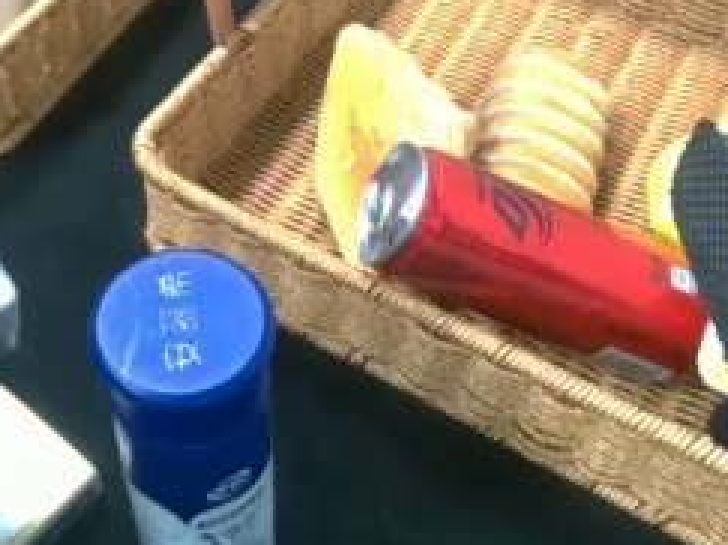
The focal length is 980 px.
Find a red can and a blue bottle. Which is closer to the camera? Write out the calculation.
Red can: pixel (516, 259), depth: about 37.3 cm
Blue bottle: pixel (184, 315), depth: about 25.8 cm
Depths: 25.8 < 37.3
Answer: blue bottle
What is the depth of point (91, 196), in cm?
50.8
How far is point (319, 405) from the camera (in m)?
0.430
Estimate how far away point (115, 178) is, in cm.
51.5
